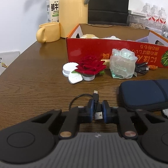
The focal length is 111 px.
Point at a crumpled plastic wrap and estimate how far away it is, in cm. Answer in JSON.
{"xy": [121, 64], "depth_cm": 21.8}
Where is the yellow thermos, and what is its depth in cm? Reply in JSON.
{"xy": [73, 6], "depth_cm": 38.9}
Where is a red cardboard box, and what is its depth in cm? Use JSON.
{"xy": [94, 47], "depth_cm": 25.5}
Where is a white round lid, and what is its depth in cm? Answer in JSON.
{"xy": [68, 69], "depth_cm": 23.1}
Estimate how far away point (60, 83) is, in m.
0.22
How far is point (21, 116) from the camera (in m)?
0.14
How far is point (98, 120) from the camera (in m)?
0.15
